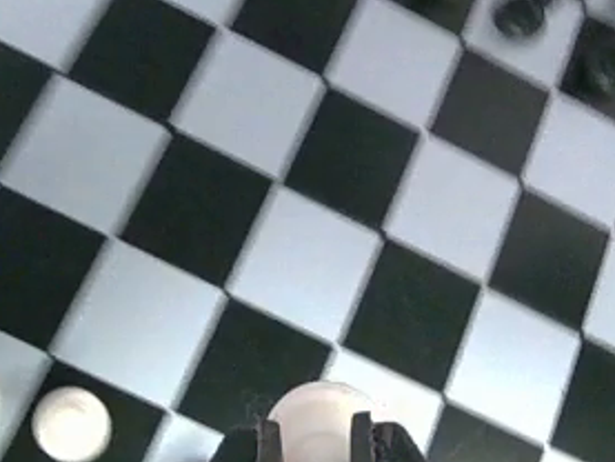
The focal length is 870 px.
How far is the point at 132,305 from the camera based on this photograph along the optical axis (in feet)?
0.707

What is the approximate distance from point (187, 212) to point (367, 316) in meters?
0.054

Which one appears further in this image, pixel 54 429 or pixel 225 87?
pixel 225 87

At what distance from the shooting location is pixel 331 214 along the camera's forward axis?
0.762 ft

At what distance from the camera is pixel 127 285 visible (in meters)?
0.216

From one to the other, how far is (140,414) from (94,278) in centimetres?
3.4

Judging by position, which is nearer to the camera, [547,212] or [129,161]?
[129,161]

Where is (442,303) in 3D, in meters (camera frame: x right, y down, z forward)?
(0.036, 0.019, 0.235)

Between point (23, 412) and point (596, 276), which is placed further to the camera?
point (596, 276)

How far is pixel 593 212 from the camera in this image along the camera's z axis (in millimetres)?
252

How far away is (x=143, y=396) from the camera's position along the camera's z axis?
212 mm

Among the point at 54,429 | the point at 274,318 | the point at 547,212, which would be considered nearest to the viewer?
the point at 54,429

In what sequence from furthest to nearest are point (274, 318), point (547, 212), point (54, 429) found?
point (547, 212) → point (274, 318) → point (54, 429)

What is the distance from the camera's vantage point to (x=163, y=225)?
221mm

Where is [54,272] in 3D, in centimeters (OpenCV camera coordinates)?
(-6.1, 1.0, 21.3)

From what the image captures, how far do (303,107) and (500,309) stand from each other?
0.077 m

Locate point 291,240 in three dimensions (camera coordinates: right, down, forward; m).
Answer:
(-0.004, 0.002, 0.228)

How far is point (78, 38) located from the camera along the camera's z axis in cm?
22.5

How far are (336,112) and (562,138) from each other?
69mm

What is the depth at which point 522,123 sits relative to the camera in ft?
0.825

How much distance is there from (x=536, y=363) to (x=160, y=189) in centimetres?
11.1

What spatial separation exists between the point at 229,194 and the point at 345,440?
13.0 centimetres

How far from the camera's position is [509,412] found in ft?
0.768
